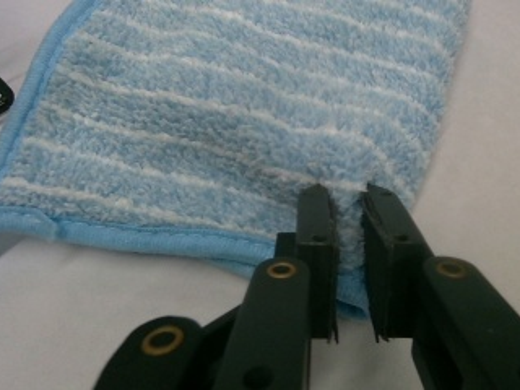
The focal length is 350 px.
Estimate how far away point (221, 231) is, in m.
0.097
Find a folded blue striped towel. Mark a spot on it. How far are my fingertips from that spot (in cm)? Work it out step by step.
Where the fingertips would meet: pixel (337, 218), depth ≈ 11.4 cm
Folded blue striped towel: pixel (231, 137), depth ≈ 10.1 cm
Ahead = object depth − fingertip depth = 10.1 − 11.4 = -1.3 cm
Right of the fingertips ≈ -3.1 cm
Down from the fingertips ≈ -2.4 cm
Total distance = √(ahead² + right² + down²) = √((-1.3)² + (-3.1)² + (-2.4)²) = 4.1 cm
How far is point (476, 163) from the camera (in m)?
0.134
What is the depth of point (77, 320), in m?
0.105
